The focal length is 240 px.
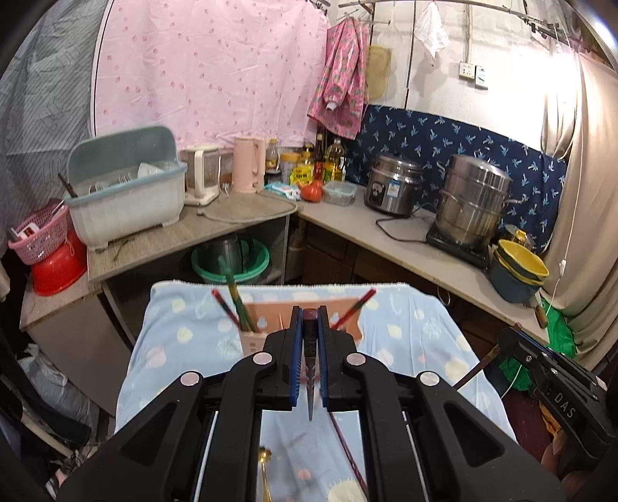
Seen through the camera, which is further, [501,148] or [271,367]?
[501,148]

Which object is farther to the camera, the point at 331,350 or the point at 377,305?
the point at 377,305

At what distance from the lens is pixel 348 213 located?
1.008m

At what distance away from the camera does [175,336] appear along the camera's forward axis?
1.319ft

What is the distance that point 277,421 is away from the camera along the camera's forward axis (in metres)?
0.302

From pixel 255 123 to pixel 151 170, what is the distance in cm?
58.7

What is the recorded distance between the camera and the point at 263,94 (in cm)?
96.1

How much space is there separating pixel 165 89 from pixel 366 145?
3.605 feet

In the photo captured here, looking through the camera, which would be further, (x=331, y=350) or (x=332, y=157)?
(x=332, y=157)

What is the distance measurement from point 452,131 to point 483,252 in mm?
618

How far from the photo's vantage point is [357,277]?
1.019 m

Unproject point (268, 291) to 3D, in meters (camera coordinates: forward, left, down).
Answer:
(0.560, 0.098, 0.099)

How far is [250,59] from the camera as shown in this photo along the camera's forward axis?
795 millimetres

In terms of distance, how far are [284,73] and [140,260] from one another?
1101 mm

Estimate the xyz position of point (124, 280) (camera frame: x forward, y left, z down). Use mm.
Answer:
(761, 768, 124)

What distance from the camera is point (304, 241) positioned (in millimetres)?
1158

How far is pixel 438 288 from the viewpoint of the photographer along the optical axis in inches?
27.95

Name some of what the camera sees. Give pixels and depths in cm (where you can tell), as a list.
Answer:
- dark chopstick (310, 347)
- gold spoon (263, 460)
- tan utensil holder (270, 328)
- rice cooker (391, 185): 96.2 cm
- steel steamer pot (473, 200): 67.1 cm
- red chopstick (347, 451): 26.2 cm
